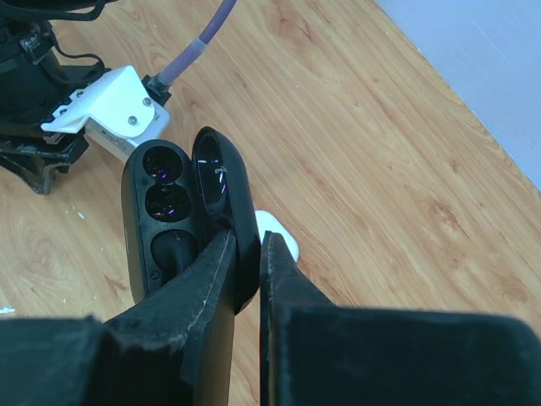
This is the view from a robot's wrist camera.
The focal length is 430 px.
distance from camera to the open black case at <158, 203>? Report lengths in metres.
Roughly 0.148 metres.
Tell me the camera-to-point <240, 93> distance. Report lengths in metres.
I'd estimate 0.502 metres.
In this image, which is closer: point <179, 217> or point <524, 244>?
Point <179, 217>.
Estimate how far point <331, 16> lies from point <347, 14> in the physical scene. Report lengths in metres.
I get 0.027 metres.
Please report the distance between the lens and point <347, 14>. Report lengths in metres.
Roughly 0.595 metres from the viewpoint.
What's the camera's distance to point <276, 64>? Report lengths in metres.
Around 0.530 metres.
